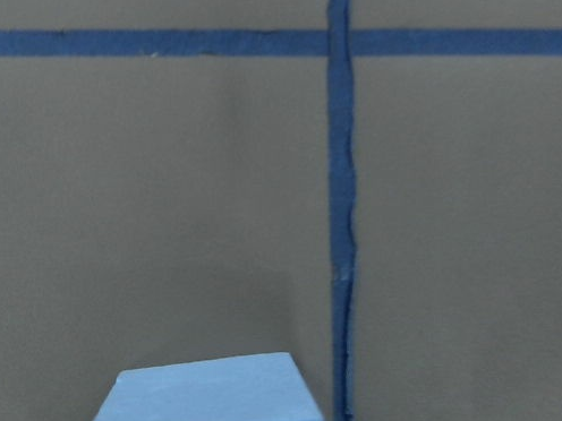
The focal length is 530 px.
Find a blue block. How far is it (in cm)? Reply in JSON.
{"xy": [233, 412], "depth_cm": 13.8}
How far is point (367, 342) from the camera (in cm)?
17.6
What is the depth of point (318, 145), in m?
0.177
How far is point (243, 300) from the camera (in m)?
0.178
